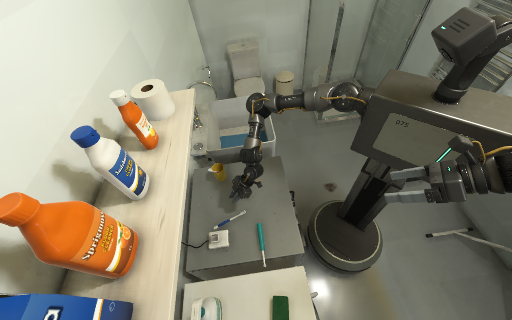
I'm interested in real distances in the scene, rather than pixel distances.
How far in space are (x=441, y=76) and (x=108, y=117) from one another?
7.795 ft

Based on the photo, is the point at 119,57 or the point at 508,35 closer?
the point at 508,35

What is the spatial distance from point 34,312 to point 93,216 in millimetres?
148

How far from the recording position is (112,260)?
1.273 feet

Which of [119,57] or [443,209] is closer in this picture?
[119,57]

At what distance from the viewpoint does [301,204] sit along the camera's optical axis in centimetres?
202.0

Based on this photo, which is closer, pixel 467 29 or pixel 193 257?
pixel 467 29

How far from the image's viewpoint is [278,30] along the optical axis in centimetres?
248.0

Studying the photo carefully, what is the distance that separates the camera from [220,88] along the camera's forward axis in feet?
9.808

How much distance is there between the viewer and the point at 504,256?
61.79 inches

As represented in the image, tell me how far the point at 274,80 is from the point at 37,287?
3032mm

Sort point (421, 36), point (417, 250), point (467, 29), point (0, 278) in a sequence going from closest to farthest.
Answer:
point (0, 278) < point (467, 29) < point (417, 250) < point (421, 36)

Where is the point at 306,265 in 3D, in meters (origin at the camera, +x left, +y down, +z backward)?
(-0.415, 0.867, -1.694)

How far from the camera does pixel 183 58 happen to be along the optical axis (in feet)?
5.360

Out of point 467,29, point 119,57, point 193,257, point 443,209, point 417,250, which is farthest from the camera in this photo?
point 443,209

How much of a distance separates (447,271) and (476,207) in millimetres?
607

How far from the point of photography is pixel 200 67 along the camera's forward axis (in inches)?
88.51

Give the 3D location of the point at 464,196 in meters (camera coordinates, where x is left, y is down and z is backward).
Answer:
(-0.396, 0.069, -0.392)

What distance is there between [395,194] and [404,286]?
5.296 feet

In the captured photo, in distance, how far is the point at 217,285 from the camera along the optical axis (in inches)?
36.39

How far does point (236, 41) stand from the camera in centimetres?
252.0

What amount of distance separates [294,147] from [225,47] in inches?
59.27

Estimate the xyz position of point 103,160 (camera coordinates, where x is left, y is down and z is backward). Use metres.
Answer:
(0.313, 0.001, -0.423)
